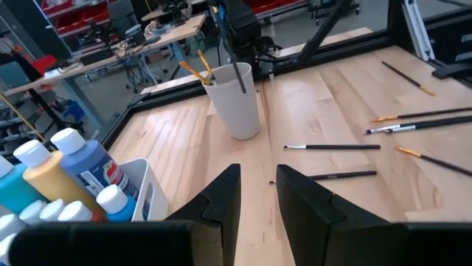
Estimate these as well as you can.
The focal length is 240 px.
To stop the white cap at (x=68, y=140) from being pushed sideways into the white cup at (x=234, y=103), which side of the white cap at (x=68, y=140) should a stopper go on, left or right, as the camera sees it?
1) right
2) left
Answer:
1
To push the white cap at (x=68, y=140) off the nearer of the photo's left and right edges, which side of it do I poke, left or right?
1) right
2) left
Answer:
1
